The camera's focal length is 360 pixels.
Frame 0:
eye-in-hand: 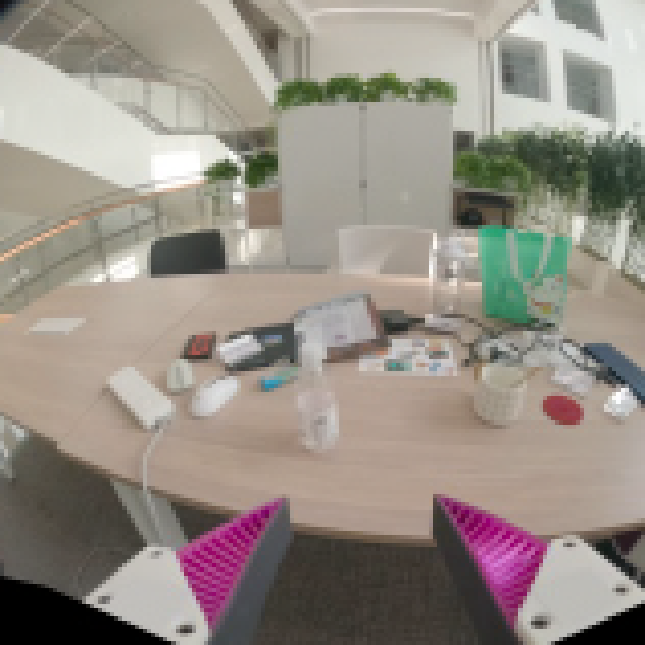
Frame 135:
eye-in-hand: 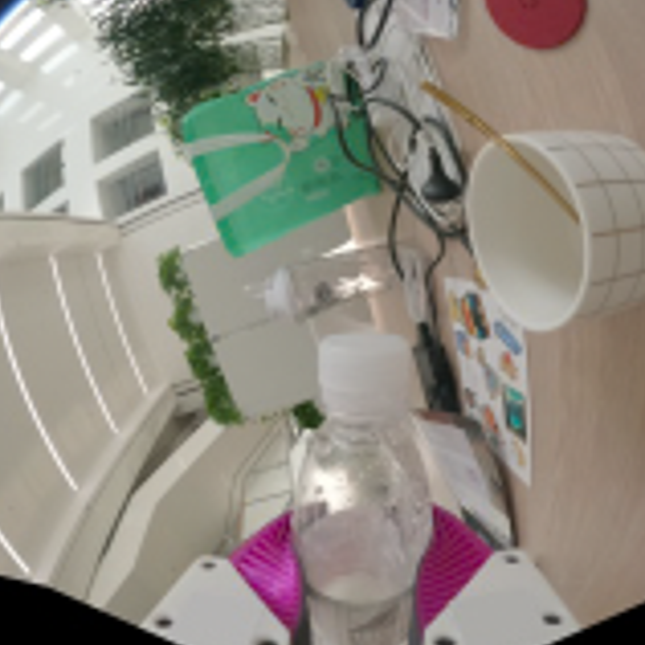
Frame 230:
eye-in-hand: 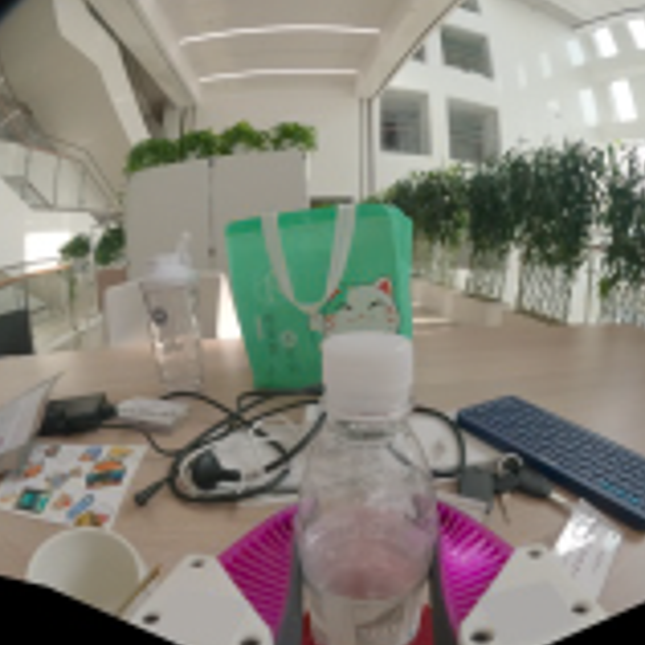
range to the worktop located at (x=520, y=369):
53cm
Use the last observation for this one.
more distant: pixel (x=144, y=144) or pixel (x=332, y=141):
pixel (x=332, y=141)
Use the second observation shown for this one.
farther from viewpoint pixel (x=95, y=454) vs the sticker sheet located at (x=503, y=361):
pixel (x=95, y=454)
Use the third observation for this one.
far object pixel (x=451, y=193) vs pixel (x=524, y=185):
pixel (x=451, y=193)
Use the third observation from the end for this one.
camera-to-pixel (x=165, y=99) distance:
400cm
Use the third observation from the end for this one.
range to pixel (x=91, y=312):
118cm
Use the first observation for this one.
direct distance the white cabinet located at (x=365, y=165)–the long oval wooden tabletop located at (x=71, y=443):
285cm
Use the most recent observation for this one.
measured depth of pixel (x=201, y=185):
246cm
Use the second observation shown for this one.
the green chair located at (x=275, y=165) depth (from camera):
45cm
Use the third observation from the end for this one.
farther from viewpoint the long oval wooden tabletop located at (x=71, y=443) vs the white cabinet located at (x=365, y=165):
the white cabinet
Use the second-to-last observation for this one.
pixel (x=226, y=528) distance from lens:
530cm
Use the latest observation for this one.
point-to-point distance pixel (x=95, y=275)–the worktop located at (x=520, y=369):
310cm
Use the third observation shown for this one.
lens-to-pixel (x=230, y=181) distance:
248cm
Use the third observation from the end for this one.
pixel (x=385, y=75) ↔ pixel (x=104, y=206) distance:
297cm
